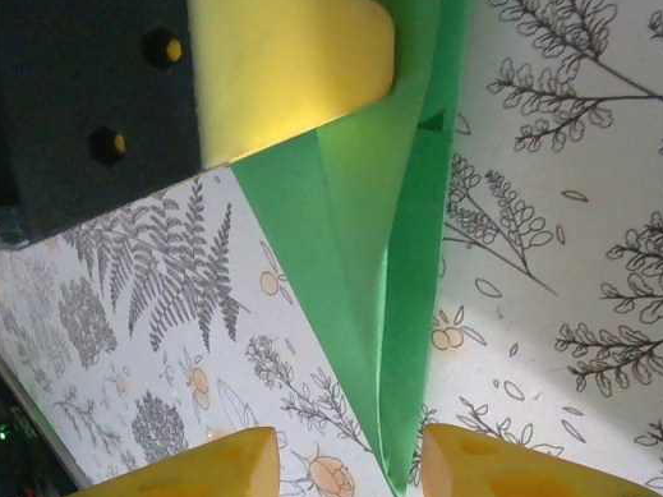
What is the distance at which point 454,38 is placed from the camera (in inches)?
4.07

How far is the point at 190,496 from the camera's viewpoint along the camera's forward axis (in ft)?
0.230

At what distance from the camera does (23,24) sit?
0.241 feet

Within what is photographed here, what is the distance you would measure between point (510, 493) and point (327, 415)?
9.0 cm

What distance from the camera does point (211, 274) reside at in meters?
0.185

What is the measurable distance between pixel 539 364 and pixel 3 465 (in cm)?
42.1

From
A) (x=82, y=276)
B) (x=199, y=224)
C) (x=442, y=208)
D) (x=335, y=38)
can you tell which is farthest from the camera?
(x=82, y=276)

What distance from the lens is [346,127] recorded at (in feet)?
0.368

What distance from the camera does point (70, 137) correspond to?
3.09 inches

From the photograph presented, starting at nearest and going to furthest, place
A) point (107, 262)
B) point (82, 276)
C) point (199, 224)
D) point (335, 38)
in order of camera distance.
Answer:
point (335, 38)
point (199, 224)
point (107, 262)
point (82, 276)

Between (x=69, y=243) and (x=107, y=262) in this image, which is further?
(x=69, y=243)

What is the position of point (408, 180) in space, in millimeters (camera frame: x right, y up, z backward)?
(18, 16, -115)

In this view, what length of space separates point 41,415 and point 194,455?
14.62 inches

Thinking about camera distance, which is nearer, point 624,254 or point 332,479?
point 624,254

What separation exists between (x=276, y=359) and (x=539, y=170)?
0.343ft

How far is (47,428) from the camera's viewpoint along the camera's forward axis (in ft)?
1.210

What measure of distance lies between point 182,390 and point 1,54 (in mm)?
167

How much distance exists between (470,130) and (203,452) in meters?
0.082

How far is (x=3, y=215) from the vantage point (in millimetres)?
89

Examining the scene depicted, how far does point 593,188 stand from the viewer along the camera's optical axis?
92 millimetres

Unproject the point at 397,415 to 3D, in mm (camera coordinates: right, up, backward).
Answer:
(17, -44, -130)

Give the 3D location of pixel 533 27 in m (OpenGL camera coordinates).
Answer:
(0.039, 0.043, -0.095)

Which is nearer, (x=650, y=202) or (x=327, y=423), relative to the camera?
(x=650, y=202)
